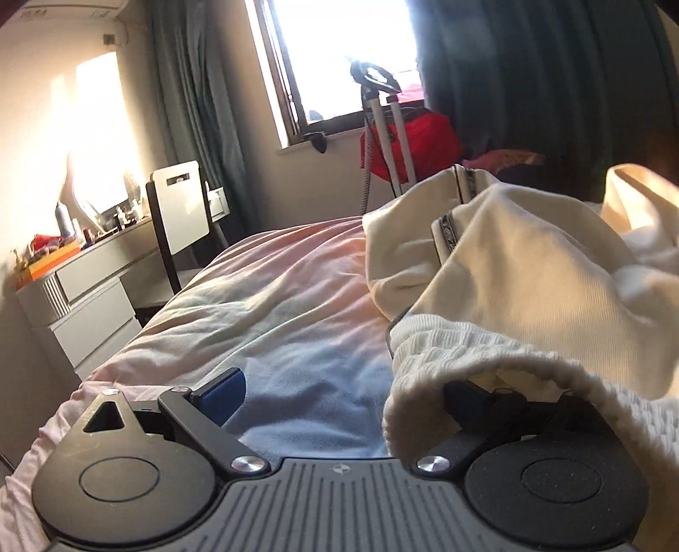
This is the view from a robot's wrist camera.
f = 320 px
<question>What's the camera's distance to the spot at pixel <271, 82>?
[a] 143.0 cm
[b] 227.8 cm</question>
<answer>[a]</answer>
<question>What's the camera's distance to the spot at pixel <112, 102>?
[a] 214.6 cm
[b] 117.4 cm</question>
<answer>[b]</answer>
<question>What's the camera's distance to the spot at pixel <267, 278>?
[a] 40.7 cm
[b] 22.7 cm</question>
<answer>[a]</answer>
